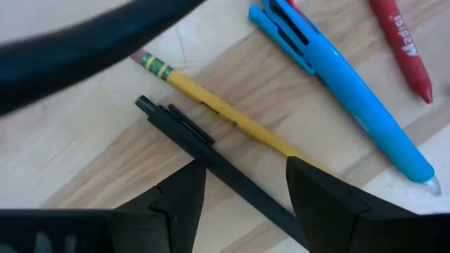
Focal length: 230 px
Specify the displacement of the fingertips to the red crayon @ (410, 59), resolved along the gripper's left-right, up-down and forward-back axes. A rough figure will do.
right by 86mm, then up by 49mm, then forward by 26mm
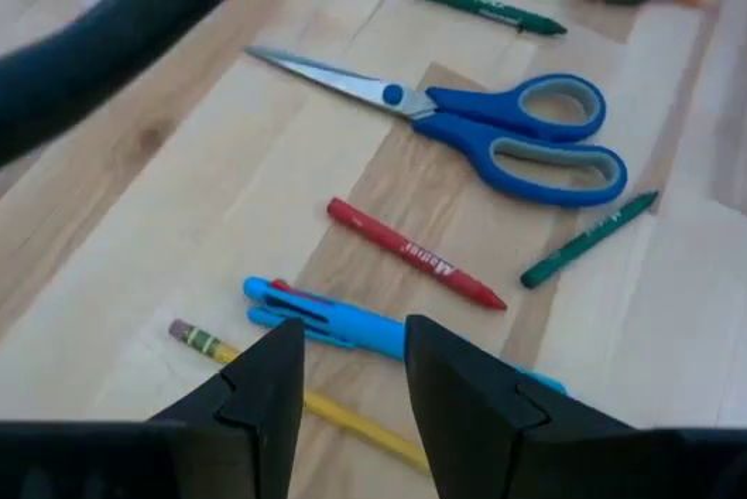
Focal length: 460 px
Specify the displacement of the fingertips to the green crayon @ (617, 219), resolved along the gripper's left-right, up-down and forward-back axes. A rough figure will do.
right by 131mm, then up by 0mm, then forward by 109mm
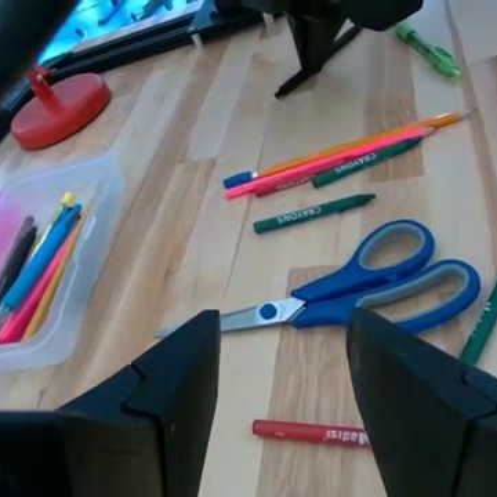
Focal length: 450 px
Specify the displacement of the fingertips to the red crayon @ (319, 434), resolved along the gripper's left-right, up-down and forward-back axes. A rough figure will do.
right by 26mm, then down by 100mm, then forward by 76mm
